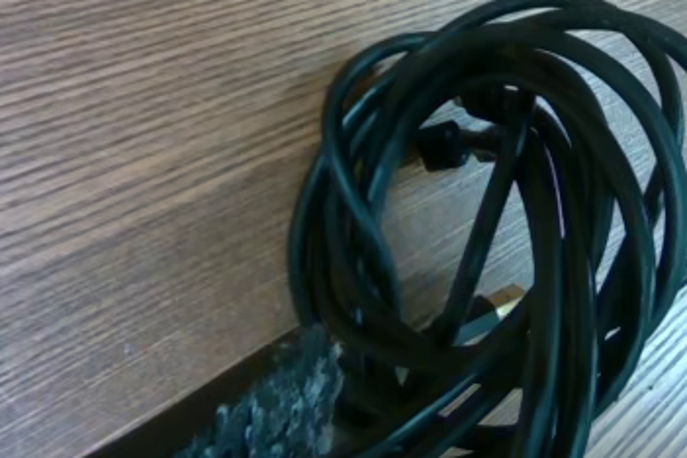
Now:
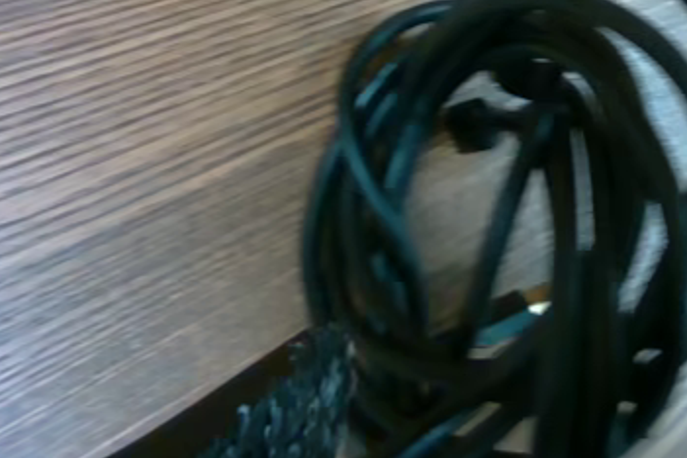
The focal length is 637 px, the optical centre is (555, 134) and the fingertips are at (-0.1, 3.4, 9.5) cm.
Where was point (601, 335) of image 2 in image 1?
[576, 316]
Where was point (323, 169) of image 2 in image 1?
[308, 183]
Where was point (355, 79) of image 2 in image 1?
[340, 101]
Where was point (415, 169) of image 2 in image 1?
[390, 185]
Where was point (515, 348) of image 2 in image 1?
[498, 334]
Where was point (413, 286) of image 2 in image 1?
[388, 292]
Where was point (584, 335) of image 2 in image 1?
[564, 314]
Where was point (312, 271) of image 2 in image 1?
[298, 275]
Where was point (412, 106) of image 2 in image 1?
[393, 127]
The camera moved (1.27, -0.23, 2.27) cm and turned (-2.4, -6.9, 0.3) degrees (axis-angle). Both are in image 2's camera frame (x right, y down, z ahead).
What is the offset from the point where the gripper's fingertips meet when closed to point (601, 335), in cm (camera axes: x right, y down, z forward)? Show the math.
Same point in image 1: (576, 316)
Lens distortion: small
With the camera's turn undone = (576, 316) rotated by (2.4, 6.9, -0.3) degrees = (654, 289)
Disparity in x = 654 − 601 = 53 px
Pixels from centre = 654 − 555 = 99 px
Depth = (focal length × move right − pixels from centre × move ahead) ÷ disparity = (637 × 1.27 − 99 × 2.27) ÷ 53 = (808.99 − 224.73) ÷ 53 = 584.26 ÷ 53 = 11.0 cm
Right of the camera = (x − centre x) × depth ÷ focal length = (601 − 555) × 11.0 ÷ 637 = 0.8 cm
Down from the camera = (y − centre y) × depth ÷ focal length = (335 − 134) × 11.0 ÷ 637 = 3.5 cm
Offset = (right, down, depth) − fingertips = (0.8, 3.5, 11.0) − (-0.1, 3.4, 9.5) = (0.9, 0.1, 1.5) cm
Is that point where the fingertips would close? maybe
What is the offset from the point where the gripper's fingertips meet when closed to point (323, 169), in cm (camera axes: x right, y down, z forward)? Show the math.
Same point in image 1: (308, 183)
Lens distortion: small
With the camera's turn undone = (308, 183) rotated by (2.4, 6.9, -0.3) degrees = (393, 156)
Disparity in x = 393 − 323 = 70 px
Pixels from centre = 393 − 555 = -162 px
Depth = (focal length × move right − pixels from centre × move ahead) ÷ disparity = (637 × 1.27 − (-162) × 2.27) ÷ 70 = (808.99 − (-367.74)) ÷ 70 = 1176.73 ÷ 70 = 16.8 cm
Right of the camera = (x − centre x) × depth ÷ focal length = (323 − 555) × 16.8 ÷ 637 = -6.1 cm
Down from the camera = (y − centre y) × depth ÷ focal length = (169 − 134) × 16.8 ÷ 637 = 0.9 cm
Offset = (right, down, depth) − fingertips = (-6.1, 0.9, 16.8) − (-0.1, 3.4, 9.5) = (-6.0, -2.5, 7.3) cm
Is that point where the fingertips would close? no
